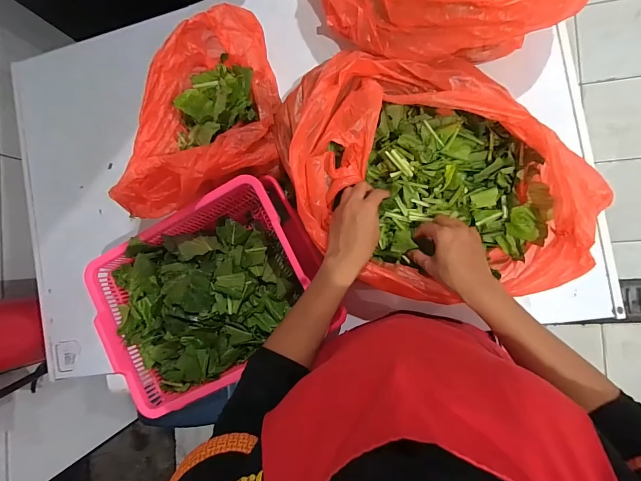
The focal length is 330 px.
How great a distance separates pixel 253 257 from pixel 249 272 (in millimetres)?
26

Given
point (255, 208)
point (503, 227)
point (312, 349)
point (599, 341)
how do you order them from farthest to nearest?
point (599, 341)
point (255, 208)
point (503, 227)
point (312, 349)

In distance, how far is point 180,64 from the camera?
546 mm

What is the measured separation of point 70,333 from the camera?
703mm

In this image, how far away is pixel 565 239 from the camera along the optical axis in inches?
16.01

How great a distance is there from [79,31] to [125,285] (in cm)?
65.4

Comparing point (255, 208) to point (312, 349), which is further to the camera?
point (255, 208)

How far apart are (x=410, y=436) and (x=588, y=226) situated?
35.6 cm

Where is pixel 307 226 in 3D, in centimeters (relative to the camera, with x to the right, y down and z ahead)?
(-1.9, -2.0, 46.7)

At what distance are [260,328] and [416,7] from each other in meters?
0.504

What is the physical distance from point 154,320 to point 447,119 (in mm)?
541

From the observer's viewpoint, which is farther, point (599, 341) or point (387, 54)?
point (599, 341)

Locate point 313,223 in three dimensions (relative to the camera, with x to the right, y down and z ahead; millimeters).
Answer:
(-10, -24, 471)

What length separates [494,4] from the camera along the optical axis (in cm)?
37.8

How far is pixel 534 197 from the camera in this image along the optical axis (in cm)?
46.5

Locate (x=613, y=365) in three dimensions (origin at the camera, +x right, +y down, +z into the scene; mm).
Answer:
(1096, 467, 1244)

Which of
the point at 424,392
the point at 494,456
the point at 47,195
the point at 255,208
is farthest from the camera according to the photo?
the point at 47,195

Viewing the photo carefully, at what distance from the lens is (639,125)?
1224 millimetres

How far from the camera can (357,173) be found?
1.578ft

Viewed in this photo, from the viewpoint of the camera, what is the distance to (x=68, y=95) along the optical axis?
2.602 feet

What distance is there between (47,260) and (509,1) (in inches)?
36.82

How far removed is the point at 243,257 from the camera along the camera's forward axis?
557mm

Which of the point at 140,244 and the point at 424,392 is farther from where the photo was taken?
the point at 140,244
